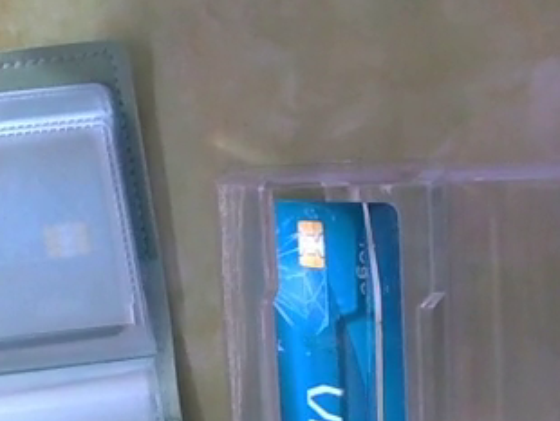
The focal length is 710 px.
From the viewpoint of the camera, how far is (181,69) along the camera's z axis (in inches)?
7.54

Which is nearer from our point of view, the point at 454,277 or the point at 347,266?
the point at 347,266

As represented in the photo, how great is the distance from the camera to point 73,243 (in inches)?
7.26

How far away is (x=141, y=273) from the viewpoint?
0.618 ft

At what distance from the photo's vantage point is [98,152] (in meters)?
0.182

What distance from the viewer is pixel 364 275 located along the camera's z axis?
15.3 cm

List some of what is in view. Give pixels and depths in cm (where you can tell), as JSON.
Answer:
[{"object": "clear plastic tray", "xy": [510, 336]}, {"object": "blue credit card", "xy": [329, 336], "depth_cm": 16.0}]

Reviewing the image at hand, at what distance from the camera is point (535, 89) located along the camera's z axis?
0.184 metres

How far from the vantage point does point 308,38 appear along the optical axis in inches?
7.41

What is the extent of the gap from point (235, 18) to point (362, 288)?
8.2 centimetres

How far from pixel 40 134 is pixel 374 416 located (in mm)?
107

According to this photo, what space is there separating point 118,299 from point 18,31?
7.5 cm

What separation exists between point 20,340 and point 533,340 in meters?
0.137

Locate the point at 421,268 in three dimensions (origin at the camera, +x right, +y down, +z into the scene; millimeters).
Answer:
(39, 16, 190)

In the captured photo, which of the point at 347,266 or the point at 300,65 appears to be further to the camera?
the point at 300,65

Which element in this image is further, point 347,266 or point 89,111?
point 89,111

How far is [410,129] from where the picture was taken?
0.188 m

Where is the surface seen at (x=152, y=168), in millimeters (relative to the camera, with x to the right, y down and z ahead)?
(-33, -11, 194)
